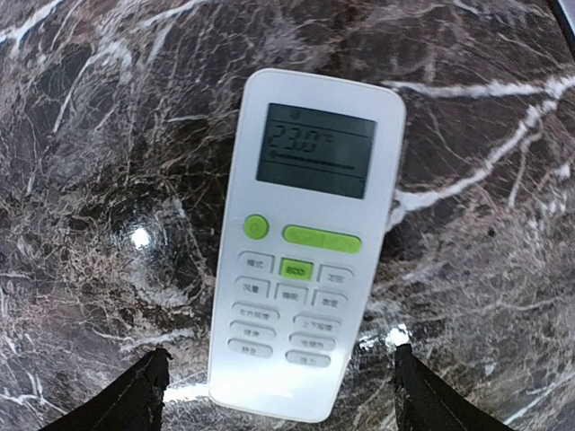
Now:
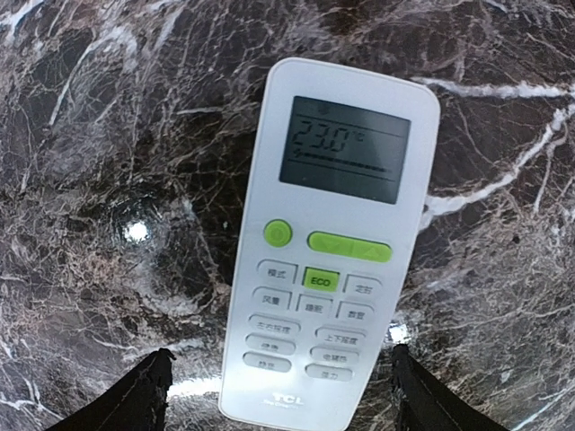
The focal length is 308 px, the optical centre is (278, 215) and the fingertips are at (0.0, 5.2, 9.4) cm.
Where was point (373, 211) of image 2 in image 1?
[342, 206]
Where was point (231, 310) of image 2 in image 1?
[215, 299]
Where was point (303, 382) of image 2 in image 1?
[284, 367]
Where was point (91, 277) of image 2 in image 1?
[91, 271]
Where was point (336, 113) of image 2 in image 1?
[307, 117]
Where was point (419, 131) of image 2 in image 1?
[384, 131]
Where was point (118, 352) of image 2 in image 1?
[115, 343]
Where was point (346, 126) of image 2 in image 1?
[316, 128]
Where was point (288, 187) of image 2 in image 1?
[264, 185]
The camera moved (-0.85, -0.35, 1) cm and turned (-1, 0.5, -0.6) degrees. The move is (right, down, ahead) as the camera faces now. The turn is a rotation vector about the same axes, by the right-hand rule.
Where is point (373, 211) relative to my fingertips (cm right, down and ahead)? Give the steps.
Match in image 1: (342, 206)
Lens distortion: small
Without the rotation = (342, 206) rotated by (1, -0.5, 0.6) degrees = (339, 201)
Parallax in x = 339 - 373 = -34 px
Pixels from centre = 339 - 278 = 61 px
Depth = (focal length · move right - pixels from centre · move ahead) / parallax = (308 · (-0.85) - 61 · 1) / (-34) = (-261.8 - 61) / (-34) = -322.8 / (-34) = 9.5 cm
Right of the camera = (x - centre x) · depth / focal length = (373 - 278) · 9.5 / 308 = 2.9 cm
Down from the camera = (y - centre y) · depth / focal length = (211 - 215) · 9.5 / 308 = -0.1 cm
From the fingertips = (right, down, depth) - fingertips = (2.9, -0.1, 9.5) - (0.0, 5.2, 9.4) = (2.9, -5.3, 0.1) cm
Between the fingers? no
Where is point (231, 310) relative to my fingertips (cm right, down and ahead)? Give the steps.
Match in image 1: (215, 299)
Lens distortion: too large to triangulate
Estimated depth ≈ 10.0 cm
Right of the camera = (x - centre x) · depth / focal length = (231 - 278) · 10.0 / 308 = -1.5 cm
Down from the camera = (y - centre y) · depth / focal length = (310 - 215) · 10.0 / 308 = 3.1 cm
From the fingertips = (right, down, depth) - fingertips = (-1.5, 3.1, 10.0) - (0.0, 5.2, 9.4) = (-1.5, -2.1, 0.6) cm
Between the fingers? maybe
